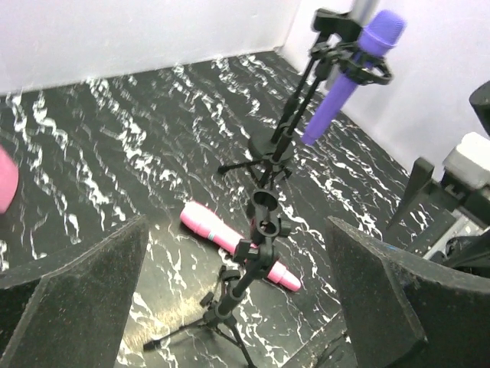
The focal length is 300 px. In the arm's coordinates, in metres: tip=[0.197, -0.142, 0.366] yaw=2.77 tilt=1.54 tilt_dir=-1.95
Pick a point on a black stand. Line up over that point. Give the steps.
Black stand: at (268, 226)
Going straight down, the gripper lands at: (167, 349)
Error right in the picture: about 0.052 m
Error up in the picture: about 0.056 m
Picture right, in the arm's axes = (cos(yaw), sin(yaw)) = (cos(2.77), sin(2.77)) = (-0.932, 0.363)
Picture up, in the arm's axes = (-sin(yaw), cos(yaw)) = (-0.363, -0.932)
Move = error right * picture right + error up * picture up = 0.052 * (-0.932, 0.363) + 0.056 * (-0.363, -0.932) = (-0.069, -0.033) m
Target = tip + move = (0.197, -0.142) + (-0.069, -0.033) = (0.128, -0.175) m
Length of the move = sqrt((-0.069)^2 + (-0.033)^2) = 0.076 m
Already lined up (within 0.02 m)? 0.076 >= 0.02, so no
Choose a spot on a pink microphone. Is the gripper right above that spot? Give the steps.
Pink microphone: at (197, 218)
Going straight down, the gripper lands at: (167, 349)
Error right in the picture: about 0.018 m
Error up in the picture: about 0.194 m
Picture right, in the arm's axes = (cos(yaw), sin(yaw)) = (cos(2.77), sin(2.77)) = (-0.932, 0.363)
Picture up, in the arm's axes = (-sin(yaw), cos(yaw)) = (-0.363, -0.932)
Move = error right * picture right + error up * picture up = 0.018 * (-0.932, 0.363) + 0.194 * (-0.363, -0.932) = (-0.087, -0.174) m
Target = tip + move = (0.197, -0.142) + (-0.087, -0.174) = (0.110, -0.316) m
Length of the move = sqrt((-0.087)^2 + (-0.174)^2) = 0.195 m
Lined up (within 0.02 m)? 0.195 >= 0.02, so no
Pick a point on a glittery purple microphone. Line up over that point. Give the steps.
Glittery purple microphone: at (380, 36)
Going straight down, the gripper lands at: (167, 349)
Error right in the picture: about 0.198 m
Error up in the picture: about 0.328 m
Picture right, in the arm's axes = (cos(yaw), sin(yaw)) = (cos(2.77), sin(2.77)) = (-0.932, 0.363)
Picture up, in the arm's axes = (-sin(yaw), cos(yaw)) = (-0.363, -0.932)
Move = error right * picture right + error up * picture up = 0.198 * (-0.932, 0.363) + 0.328 * (-0.363, -0.932) = (-0.304, -0.234) m
Target = tip + move = (0.197, -0.142) + (-0.304, -0.234) = (-0.107, -0.376) m
Length of the move = sqrt((-0.304)^2 + (-0.234)^2) = 0.384 m
Already lined up (within 0.02 m)? 0.384 >= 0.02, so no
